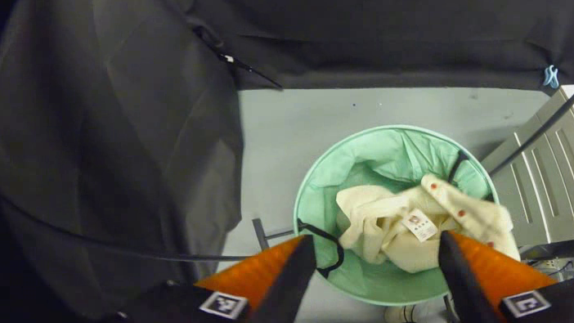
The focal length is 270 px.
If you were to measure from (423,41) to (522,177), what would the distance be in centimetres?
64.7

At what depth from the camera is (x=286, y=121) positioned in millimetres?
1089

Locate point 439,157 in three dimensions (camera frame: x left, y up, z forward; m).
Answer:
(-0.306, 0.003, 0.465)

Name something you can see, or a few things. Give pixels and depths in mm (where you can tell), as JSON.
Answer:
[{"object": "cream-coloured crumpled cloth garment", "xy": [416, 225]}, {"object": "round mint-green mesh laundry hamper", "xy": [343, 172]}, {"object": "pale grey floor", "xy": [279, 123], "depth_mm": 1099}]

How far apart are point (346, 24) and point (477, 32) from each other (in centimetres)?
48.7

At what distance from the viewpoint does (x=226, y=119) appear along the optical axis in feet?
3.514

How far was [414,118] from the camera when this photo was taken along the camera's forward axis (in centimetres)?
91.9

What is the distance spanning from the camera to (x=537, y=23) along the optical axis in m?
0.473

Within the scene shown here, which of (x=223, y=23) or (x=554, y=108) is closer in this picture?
(x=554, y=108)

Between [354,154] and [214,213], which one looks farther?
[214,213]

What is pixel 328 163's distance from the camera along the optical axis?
0.531 m

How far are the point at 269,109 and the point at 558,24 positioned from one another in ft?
4.252

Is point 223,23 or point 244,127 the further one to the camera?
point 244,127

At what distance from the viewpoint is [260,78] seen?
110.6 cm

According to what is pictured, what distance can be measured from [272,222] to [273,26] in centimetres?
79.6

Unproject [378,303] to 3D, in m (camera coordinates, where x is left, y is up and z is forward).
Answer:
(-0.123, -0.273, 0.356)

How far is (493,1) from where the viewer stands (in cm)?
48.4

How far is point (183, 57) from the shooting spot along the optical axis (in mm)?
823
